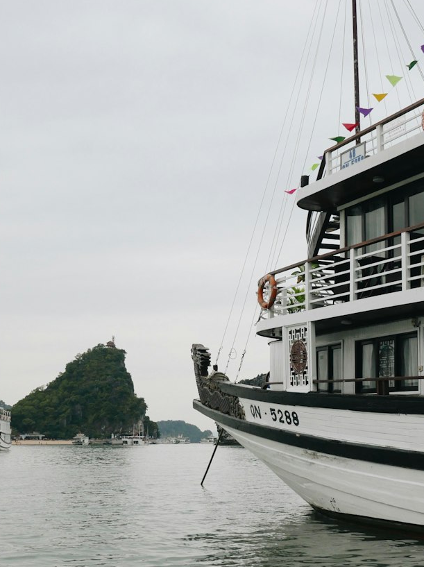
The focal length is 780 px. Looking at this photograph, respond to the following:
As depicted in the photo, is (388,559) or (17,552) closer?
(388,559)

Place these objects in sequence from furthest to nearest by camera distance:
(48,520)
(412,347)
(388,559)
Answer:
(48,520) > (412,347) > (388,559)

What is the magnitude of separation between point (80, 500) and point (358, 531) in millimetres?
14110

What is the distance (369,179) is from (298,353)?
3.17m

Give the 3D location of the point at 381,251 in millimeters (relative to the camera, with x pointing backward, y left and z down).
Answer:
(-10973, -2402, -452)

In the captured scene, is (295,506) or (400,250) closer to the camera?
(400,250)

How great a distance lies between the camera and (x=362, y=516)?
1175 cm

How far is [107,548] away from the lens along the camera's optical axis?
12785 millimetres

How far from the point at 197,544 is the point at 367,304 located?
4.88 metres

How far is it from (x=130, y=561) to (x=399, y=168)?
7148 millimetres

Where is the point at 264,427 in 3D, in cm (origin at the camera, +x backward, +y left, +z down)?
(-1339, -91, 245)

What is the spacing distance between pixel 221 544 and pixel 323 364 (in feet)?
12.0

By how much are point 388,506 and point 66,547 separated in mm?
5413

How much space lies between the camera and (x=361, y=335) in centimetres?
1321

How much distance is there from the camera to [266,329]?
14318mm

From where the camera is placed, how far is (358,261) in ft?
42.9

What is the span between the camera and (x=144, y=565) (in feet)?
35.5

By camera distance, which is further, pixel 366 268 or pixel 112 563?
pixel 366 268

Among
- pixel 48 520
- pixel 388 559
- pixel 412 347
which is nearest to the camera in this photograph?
pixel 388 559

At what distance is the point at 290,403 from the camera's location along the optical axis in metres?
12.6

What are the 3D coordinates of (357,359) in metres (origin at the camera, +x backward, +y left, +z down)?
(-13.31, -2.50, 1.30)

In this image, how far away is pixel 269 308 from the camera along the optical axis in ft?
47.5

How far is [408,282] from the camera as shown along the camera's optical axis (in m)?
10.9
